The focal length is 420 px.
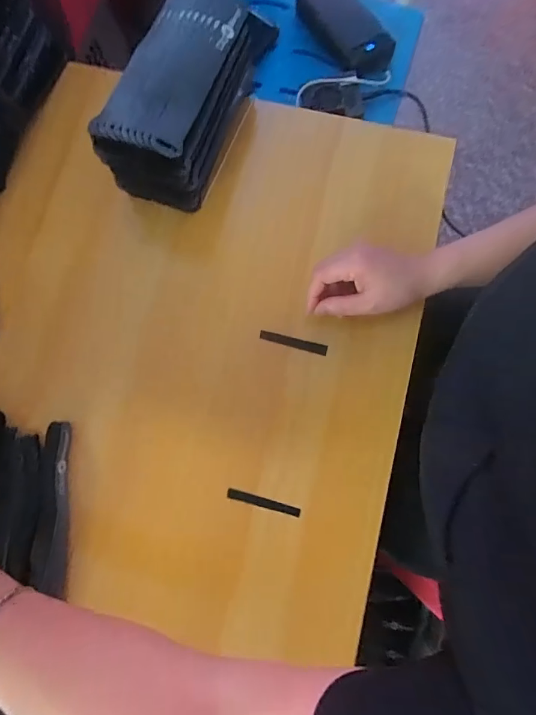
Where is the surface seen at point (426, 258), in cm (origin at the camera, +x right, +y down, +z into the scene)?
(16.0, -10.1, 42.2)

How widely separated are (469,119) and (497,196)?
0.875 feet

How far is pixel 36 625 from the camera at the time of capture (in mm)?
268

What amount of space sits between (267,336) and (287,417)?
8.9 cm

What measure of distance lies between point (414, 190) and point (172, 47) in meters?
0.31

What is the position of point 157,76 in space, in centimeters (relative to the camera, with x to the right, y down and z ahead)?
(-10.4, -26.4, 39.1)

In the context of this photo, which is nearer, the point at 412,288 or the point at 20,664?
the point at 20,664

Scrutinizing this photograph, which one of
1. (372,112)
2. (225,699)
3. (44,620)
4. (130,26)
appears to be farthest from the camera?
(130,26)

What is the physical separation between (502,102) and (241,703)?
173.2cm

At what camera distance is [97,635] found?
0.27 m

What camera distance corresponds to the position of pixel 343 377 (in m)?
0.43

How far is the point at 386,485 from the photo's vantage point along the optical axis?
1.305ft

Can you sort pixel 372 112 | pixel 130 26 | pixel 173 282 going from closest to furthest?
pixel 173 282 → pixel 372 112 → pixel 130 26

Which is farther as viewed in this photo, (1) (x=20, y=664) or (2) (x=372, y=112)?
(2) (x=372, y=112)

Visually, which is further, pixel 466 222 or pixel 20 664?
pixel 466 222

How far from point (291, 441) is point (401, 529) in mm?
137

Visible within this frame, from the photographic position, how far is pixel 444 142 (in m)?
0.52

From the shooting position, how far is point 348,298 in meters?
0.42

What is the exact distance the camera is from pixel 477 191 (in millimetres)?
1198

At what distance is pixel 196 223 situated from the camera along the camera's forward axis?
0.49 meters

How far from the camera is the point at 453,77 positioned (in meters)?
1.38

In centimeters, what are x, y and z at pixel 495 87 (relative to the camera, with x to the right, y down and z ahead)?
(77.5, -92.1, 141.9)

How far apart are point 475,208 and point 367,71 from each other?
2.304 ft
